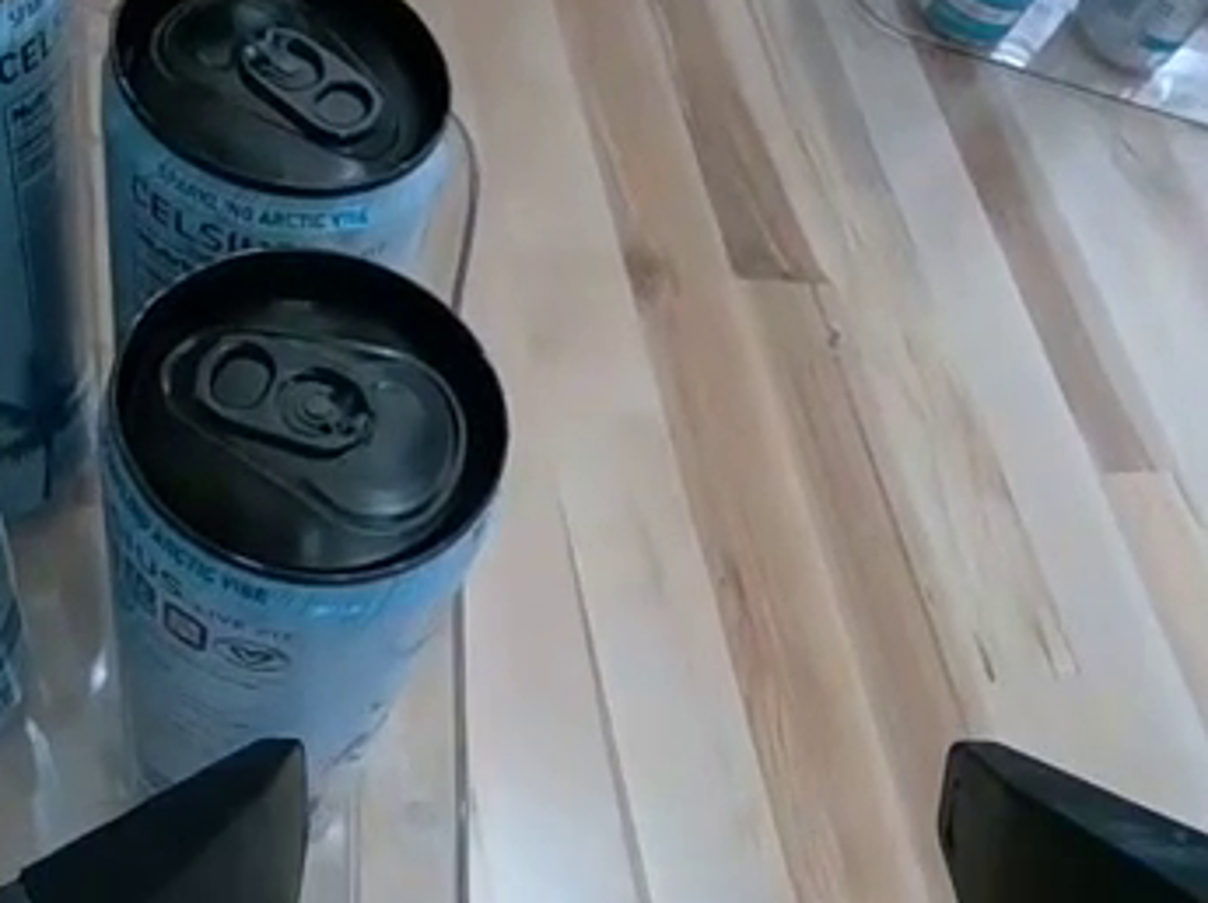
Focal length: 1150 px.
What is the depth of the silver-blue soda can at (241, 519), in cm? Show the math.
True size ≈ 5.3 cm
Opposite edges: (106, 530), (490, 500)
Size in pixels = √((490 − 106)² + (530 − 500)²) = 385 px
Distance = focal length × true size / size in pixels = 1150 × 5.3 / 385 = 15.8 cm
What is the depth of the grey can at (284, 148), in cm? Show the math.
True size ≈ 5.3 cm
Opposite edges: (106, 148), (446, 148)
Size in pixels = 446 − 106 = 340 px
Distance = focal length × true size / size in pixels = 1150 × 5.3 / 340 = 17.9 cm
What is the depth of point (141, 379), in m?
0.154
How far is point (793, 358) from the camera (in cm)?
41.0
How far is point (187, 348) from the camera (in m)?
0.157
